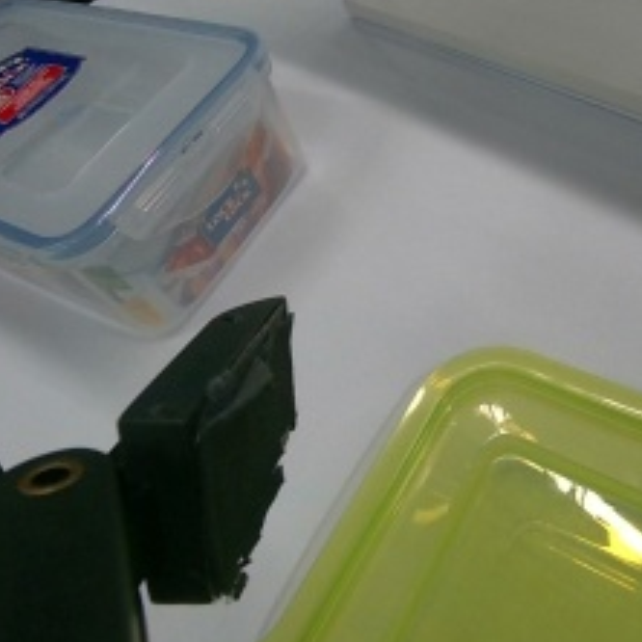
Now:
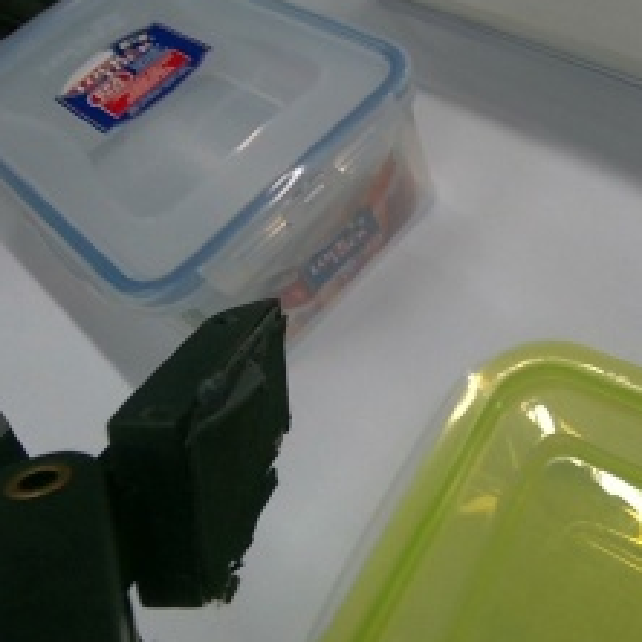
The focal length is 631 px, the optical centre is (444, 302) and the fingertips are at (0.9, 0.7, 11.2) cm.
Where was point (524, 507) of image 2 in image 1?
[477, 507]
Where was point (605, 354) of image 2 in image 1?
[553, 360]
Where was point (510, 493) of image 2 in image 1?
[462, 493]
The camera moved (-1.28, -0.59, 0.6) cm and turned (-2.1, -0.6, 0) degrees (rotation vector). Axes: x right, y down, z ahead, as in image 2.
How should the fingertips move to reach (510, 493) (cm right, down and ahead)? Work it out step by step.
In image 1: (462, 493)
Lens distortion: small
With the camera's turn undone = (462, 493) rotated by (2.1, 0.6, 0) degrees = (468, 468)
Shift in x = 468 − 510 = -42 px
Pixels from centre = 468 − 444 = 24 px
Depth = (focal length × move right − pixels from centre × move ahead) ÷ shift = (631 × (-1.28) − 24 × 0.6) ÷ (-42) = (-807.68 − 14.4) ÷ (-42) = -822.08 ÷ (-42) = 19.6 cm
Right of the camera = (x − centre x) × depth ÷ focal length = (510 − 444) × 19.6 ÷ 631 = 2.1 cm
Down from the camera = (y − centre y) × depth ÷ focal length = (493 − 302) × 19.6 ÷ 631 = 5.9 cm
From the fingertips = (right, down, depth) − fingertips = (2.1, 5.9, 19.6) − (0.9, 0.7, 11.2) = (1.2, 5.2, 8.4) cm
Would the fingertips close on that exact spot? no
